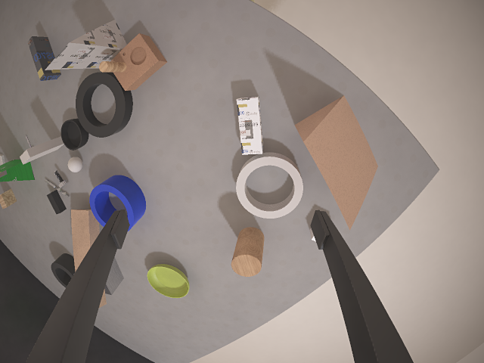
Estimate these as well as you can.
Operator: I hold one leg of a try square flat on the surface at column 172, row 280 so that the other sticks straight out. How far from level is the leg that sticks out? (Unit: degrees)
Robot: 90°
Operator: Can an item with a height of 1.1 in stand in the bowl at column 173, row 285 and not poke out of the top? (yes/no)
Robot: No
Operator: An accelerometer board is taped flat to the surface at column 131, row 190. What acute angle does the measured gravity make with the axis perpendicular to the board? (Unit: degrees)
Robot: 90°
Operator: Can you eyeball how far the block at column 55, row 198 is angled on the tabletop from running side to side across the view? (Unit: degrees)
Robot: 71°
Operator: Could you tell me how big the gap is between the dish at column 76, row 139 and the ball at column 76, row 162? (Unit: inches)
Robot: 0.7 in
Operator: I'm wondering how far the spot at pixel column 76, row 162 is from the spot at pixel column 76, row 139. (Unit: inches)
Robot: 1.8 in
